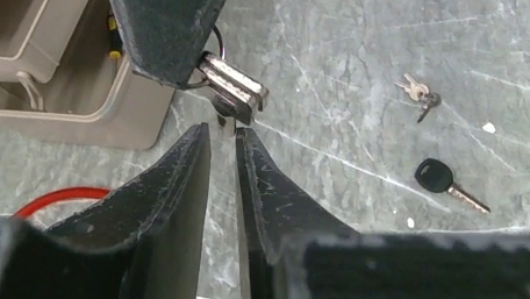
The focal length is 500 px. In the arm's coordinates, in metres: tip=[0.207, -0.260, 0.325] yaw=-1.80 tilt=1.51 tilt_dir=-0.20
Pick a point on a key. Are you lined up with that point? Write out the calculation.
Key: pixel (432, 175)
Going straight down, the gripper lands at: (221, 137)
Offset right in the image ≈ 0.053 m
Offset up in the image ≈ 0.107 m, ignoring height (the point only appears below the landing spot because of the viewpoint)
Image right, in the arm's axes = (cos(yaw), sin(yaw)) = (cos(-1.80), sin(-1.80)) = (-0.227, -0.974)
Image up, in the arm's axes = (-sin(yaw), cos(yaw)) = (0.974, -0.227)
Move = offset right × image right + offset up × image up = 0.053 × (-0.227, -0.974) + 0.107 × (0.974, -0.227) = (0.092, -0.076) m
Target = tip + move = (0.207, -0.260) + (0.092, -0.076) = (0.299, -0.336) m
Distance to move = √(0.092² + (-0.076)²) = 0.119 m
Lined up (within 0.02 m)? 0.119 ≥ 0.02, so no
